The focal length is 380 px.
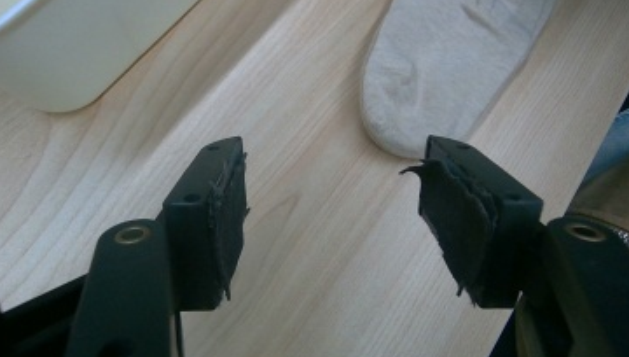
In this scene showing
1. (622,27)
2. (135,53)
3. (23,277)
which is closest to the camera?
(23,277)

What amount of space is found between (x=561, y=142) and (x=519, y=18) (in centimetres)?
8.5

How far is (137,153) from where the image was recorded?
19.8 centimetres

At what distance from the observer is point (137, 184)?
0.19 meters

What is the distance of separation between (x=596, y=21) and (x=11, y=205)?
0.36 metres

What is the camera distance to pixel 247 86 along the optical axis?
0.21 meters

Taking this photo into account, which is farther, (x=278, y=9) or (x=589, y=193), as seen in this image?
(x=589, y=193)

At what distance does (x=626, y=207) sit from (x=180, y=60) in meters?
0.29

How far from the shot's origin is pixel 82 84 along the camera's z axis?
0.18 m

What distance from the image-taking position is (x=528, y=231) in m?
0.08

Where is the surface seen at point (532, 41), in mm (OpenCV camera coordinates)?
(138, -87, 240)

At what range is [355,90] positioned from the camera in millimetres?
220

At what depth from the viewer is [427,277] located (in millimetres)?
198

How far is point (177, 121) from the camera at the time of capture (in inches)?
8.03

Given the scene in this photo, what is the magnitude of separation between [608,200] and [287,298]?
0.719 ft

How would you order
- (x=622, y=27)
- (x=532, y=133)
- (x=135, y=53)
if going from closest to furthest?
(x=135, y=53) < (x=532, y=133) < (x=622, y=27)

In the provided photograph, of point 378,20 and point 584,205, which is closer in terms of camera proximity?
point 378,20

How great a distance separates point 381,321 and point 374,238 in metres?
0.04

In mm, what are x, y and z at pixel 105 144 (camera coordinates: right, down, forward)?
(-110, -18, 197)

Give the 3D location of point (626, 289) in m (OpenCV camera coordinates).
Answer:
(0.047, 0.017, 0.058)

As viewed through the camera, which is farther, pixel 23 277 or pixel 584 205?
pixel 584 205

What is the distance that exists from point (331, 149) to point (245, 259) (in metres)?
0.07

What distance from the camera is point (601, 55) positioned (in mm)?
243
